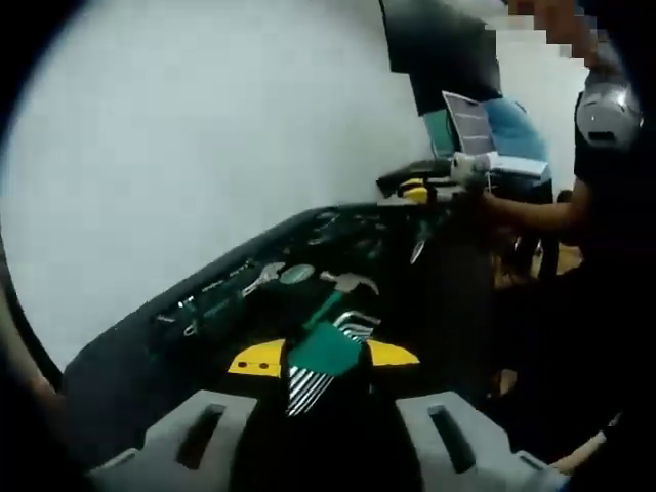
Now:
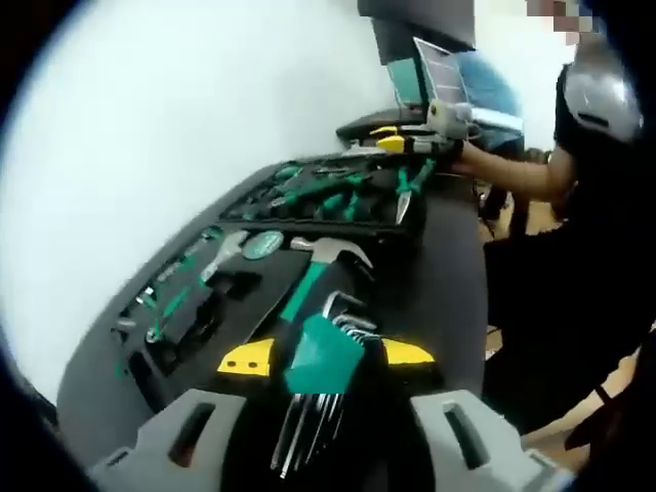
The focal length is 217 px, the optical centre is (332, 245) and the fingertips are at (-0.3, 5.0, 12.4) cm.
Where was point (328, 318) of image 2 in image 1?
[338, 326]
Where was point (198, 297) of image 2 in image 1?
[236, 307]
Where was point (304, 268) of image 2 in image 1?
[328, 294]
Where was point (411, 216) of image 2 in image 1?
[424, 258]
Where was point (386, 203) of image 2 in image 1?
[406, 247]
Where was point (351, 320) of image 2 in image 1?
[354, 326]
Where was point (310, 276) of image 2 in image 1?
[330, 300]
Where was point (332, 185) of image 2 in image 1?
[363, 230]
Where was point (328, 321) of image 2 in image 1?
[336, 328]
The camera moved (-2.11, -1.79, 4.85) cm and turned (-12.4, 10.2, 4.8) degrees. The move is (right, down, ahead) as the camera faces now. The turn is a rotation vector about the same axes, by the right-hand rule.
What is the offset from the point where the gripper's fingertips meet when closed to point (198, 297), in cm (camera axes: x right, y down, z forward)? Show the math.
Same point in image 1: (236, 307)
Lens distortion: significant, but it mostly cancels in the depth
With the camera's turn undone = (236, 307) rotated by (12.4, -10.2, -4.8) degrees = (195, 272)
Parallax in y = 272 − 297 = -25 px
Pixels from centre = 272 − 245 = 27 px
Depth = (focal length × move down − pixels from centre × move ahead) ÷ parallax = (217 × (-1.79) − 27 × 4.85) ÷ (-25) = (-388.43 − 130.95) ÷ (-25) = -519.38 ÷ (-25) = 20.8 cm
Right of the camera ≈ -15.3 cm
Down from the camera ≈ 6.0 cm
From the fingertips = (right, down, depth) − fingertips = (-15.3, 6.0, 20.8) − (-0.3, 5.0, 12.4) = (-15.0, 1.0, 8.4) cm
Would closing now pinch that exact spot? no
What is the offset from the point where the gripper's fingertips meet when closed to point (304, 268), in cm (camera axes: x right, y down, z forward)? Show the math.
Same point in image 1: (328, 294)
Lens distortion: too large to triangulate
Estimated depth ≈ 21.0 cm
Right of the camera = (x − centre x) × depth ÷ focal length = (304 − 332) × 21.0 ÷ 217 = -2.7 cm
Down from the camera = (y − centre y) × depth ÷ focal length = (268 − 245) × 21.0 ÷ 217 = 2.2 cm
From the fingertips = (right, down, depth) − fingertips = (-2.7, 2.2, 21.0) − (-0.3, 5.0, 12.4) = (-2.4, -2.8, 8.6) cm
Would closing now pinch that exact spot? no
